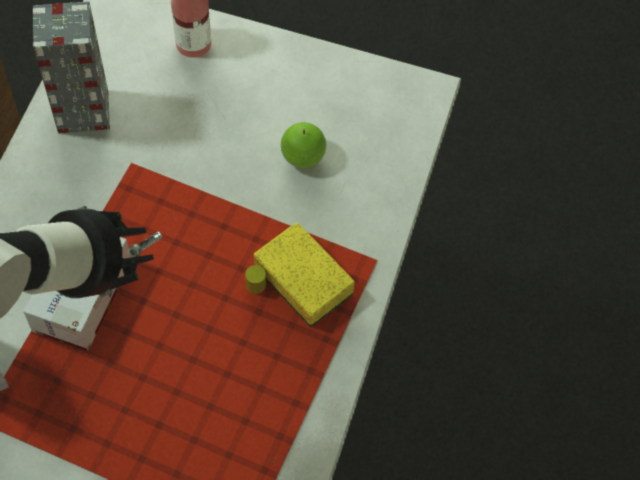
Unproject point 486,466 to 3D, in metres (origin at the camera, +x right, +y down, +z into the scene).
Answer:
(0.310, 0.422, 2.339)

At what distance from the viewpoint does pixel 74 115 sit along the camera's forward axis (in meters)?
1.625

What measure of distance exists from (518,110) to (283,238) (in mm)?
1286

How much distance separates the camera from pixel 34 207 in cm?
160.5

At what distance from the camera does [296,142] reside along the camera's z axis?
63.01 inches

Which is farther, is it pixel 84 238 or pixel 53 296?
pixel 53 296

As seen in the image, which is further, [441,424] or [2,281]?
[441,424]

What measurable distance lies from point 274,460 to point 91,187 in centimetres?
43.7

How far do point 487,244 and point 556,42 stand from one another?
545 millimetres

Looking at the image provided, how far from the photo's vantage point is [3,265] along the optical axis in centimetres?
104.7

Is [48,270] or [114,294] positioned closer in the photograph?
[48,270]

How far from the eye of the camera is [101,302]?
1.501 m

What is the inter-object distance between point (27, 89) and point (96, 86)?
1.190 metres

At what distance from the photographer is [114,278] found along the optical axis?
3.898 ft

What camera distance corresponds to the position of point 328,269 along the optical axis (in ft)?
5.032

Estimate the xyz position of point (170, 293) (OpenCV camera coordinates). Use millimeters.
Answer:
(-185, 66, 1551)

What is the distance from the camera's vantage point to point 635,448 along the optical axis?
2.364 m
